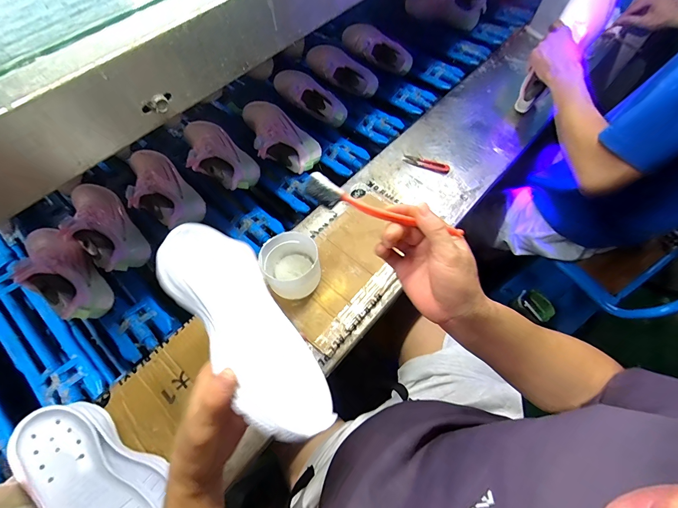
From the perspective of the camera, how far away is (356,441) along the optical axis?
416mm

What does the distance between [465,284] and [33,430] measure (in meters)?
0.558

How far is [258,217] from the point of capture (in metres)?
0.686

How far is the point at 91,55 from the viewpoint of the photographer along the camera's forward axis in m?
0.275

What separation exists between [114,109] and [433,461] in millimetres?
448

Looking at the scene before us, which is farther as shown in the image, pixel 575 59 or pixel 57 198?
pixel 57 198

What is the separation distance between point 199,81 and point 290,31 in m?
0.137

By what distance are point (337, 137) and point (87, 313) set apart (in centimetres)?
64.4

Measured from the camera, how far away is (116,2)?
0.317 m

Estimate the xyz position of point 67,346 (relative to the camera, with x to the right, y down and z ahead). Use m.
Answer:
(-0.484, 0.166, 0.570)

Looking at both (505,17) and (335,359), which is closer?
(335,359)

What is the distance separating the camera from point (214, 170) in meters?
0.686

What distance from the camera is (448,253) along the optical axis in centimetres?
31.4

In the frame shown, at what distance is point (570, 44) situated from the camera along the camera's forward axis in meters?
0.627

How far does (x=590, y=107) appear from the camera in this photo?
1.854 feet

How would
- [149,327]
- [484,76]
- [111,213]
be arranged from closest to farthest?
[149,327], [111,213], [484,76]

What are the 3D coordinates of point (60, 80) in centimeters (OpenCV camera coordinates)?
(-22.9, -14.3, 26.4)

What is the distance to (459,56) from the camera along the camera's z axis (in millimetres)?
937

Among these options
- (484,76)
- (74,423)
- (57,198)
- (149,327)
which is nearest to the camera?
(74,423)

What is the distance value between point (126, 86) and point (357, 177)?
462mm

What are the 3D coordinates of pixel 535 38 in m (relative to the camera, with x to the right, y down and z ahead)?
(0.560, -0.613, 0.910)

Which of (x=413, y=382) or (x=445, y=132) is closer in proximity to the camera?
(x=413, y=382)

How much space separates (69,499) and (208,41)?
55.7 cm
